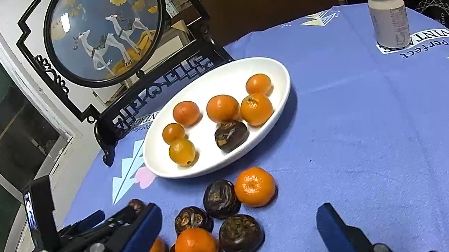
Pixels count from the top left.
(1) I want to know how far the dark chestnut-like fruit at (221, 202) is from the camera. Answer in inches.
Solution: ~8.2 in
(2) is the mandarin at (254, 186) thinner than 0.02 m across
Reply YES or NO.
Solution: NO
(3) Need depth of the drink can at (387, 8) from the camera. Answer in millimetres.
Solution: ~206 mm
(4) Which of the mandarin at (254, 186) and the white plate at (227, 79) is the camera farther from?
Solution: the white plate
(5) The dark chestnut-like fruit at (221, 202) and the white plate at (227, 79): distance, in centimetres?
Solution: ~25.8 cm
